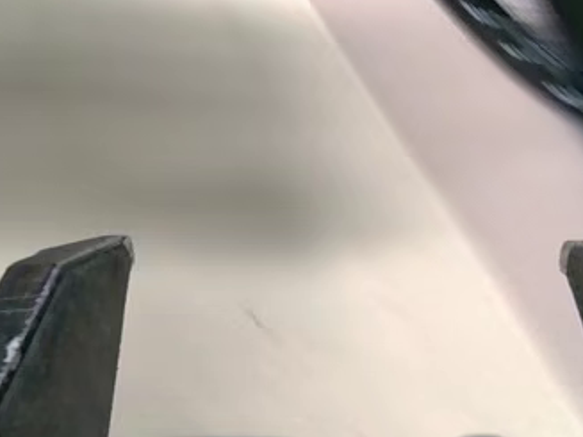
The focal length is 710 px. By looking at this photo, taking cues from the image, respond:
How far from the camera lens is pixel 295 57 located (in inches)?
9.74

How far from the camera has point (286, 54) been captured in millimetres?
247

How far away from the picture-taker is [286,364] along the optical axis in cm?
16.7

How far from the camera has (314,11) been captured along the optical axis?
268 mm

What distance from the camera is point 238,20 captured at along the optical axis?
248mm

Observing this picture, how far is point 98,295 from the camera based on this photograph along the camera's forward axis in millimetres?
92

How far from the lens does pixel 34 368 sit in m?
0.068

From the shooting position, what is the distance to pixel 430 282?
0.680ft
